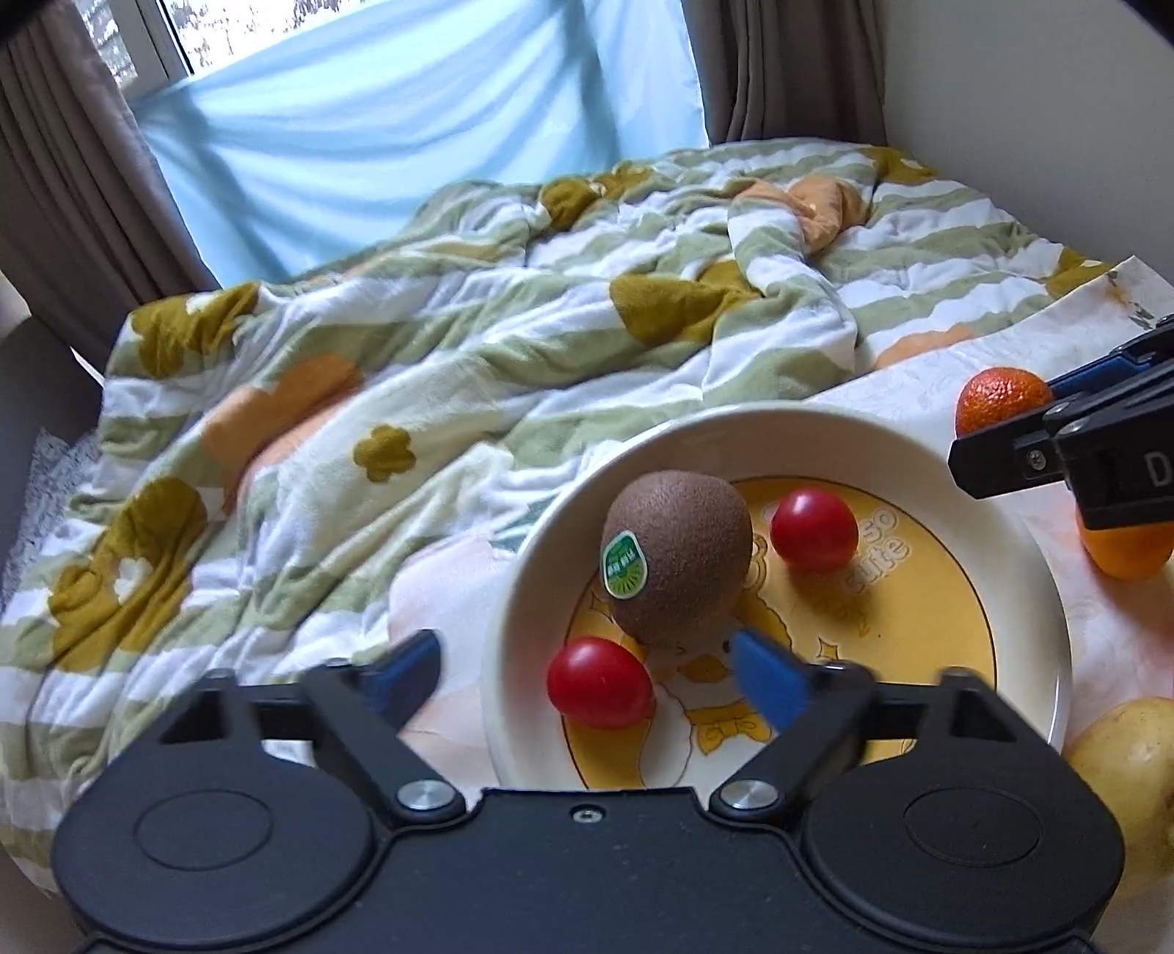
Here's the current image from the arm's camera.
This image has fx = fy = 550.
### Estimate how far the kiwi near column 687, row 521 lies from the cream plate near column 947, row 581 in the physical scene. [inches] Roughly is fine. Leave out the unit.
4

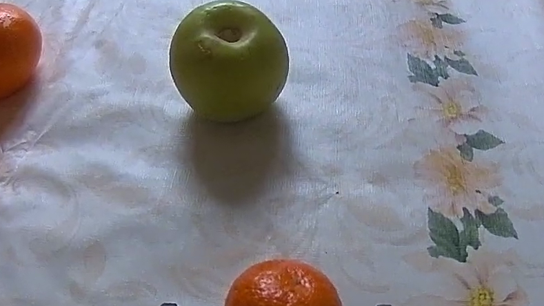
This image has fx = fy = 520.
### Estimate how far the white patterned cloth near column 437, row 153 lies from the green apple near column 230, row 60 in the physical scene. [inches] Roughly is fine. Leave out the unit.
4

